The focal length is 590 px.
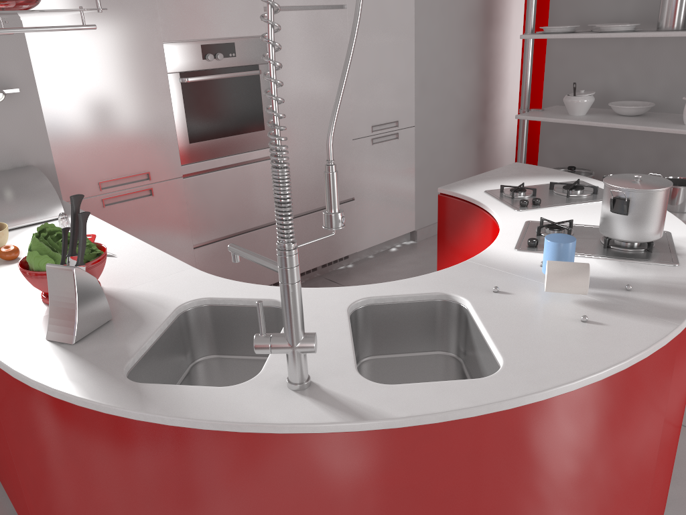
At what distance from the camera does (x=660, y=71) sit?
382 cm

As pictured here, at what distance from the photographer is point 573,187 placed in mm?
2390

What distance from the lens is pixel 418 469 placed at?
3.77 ft

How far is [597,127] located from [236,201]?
264 centimetres

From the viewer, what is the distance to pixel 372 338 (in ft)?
5.34

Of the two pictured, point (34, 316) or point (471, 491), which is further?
point (34, 316)

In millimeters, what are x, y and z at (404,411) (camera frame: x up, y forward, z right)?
(-289, 1118, 115)

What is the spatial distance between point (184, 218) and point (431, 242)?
200 centimetres

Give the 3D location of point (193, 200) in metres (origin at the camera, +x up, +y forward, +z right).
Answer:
(0.30, 3.14, -0.79)

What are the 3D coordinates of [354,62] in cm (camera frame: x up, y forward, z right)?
(120, 365, 7)

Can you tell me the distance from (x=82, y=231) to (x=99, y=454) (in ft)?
1.70

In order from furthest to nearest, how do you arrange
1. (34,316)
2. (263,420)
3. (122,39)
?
(122,39) > (34,316) > (263,420)

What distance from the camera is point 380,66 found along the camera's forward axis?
150 inches

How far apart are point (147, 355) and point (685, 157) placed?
3.73 m

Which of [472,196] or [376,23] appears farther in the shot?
[376,23]

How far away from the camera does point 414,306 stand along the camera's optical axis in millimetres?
1601

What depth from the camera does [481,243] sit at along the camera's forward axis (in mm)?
2386

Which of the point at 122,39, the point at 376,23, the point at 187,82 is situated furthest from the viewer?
the point at 376,23

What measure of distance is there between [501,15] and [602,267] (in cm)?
341

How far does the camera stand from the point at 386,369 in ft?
5.22

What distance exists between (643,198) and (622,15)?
278 cm

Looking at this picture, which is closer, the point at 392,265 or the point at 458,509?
the point at 458,509

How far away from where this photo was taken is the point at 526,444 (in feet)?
3.91
